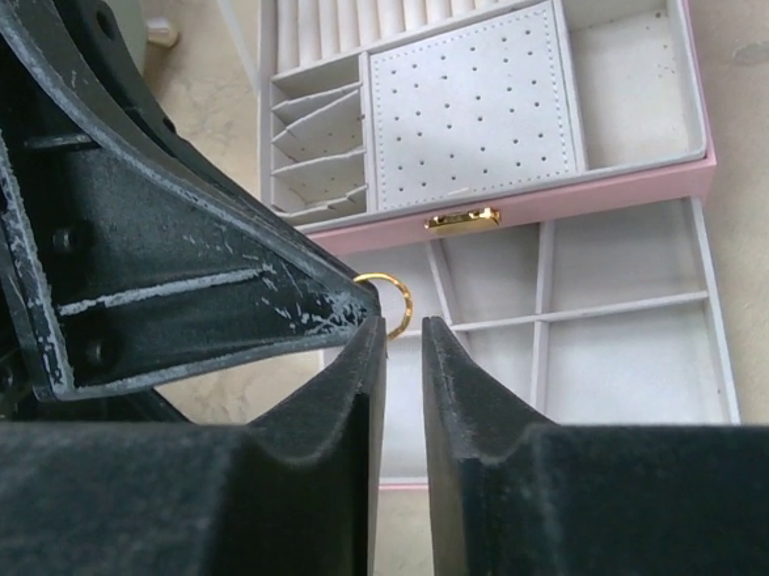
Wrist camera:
For the fingertips to be even with the pink jewelry box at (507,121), the arm must advance 14.8 cm.
The left-right offset of the pink jewelry box with respect to the end effector is 5.0 cm right.
